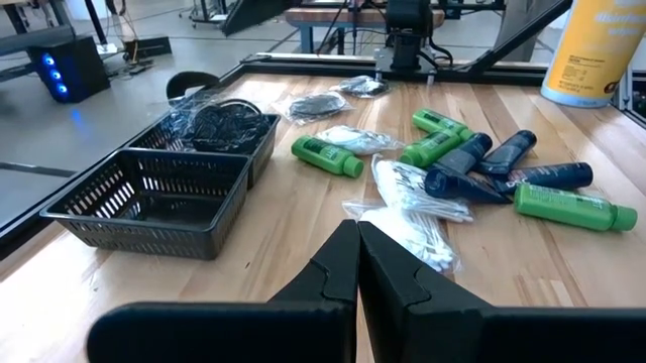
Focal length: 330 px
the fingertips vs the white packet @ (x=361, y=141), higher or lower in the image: lower
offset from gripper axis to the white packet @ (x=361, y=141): 3.8 cm right; 4.2 cm down
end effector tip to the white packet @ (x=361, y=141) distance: 34.3 cm
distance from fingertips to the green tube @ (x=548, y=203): 31.1 cm
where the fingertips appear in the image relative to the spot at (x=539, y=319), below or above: above
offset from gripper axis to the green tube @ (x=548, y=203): 21.7 cm right; 7.6 cm down
